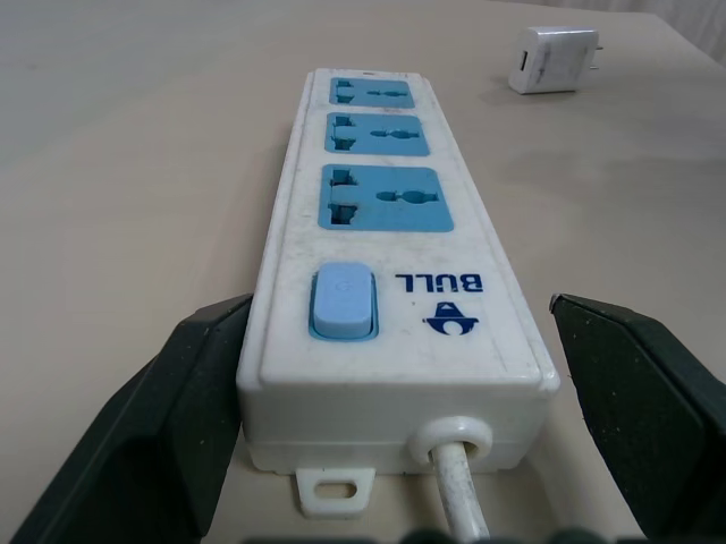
- Okay, how far behind the spot at pixel x=466, y=504 does the spot at pixel x=533, y=185 sit?
- 5.1 inches
- Please tell me the depth of the spot at pixel x=332, y=125 as seen from the camera.
- 6.1 inches
- Of the white charger near x=555, y=60 and the spot at pixel x=486, y=492, which has the smaller depth?
- The spot at pixel x=486, y=492
- The spot at pixel x=680, y=387 is how far from the camera?
- 2.5 inches
- Can you tell how far the spot at pixel x=521, y=324 is from the camera?
- 3.4 inches
- What is the depth value of the spot at pixel x=695, y=367?
- 2.6 inches
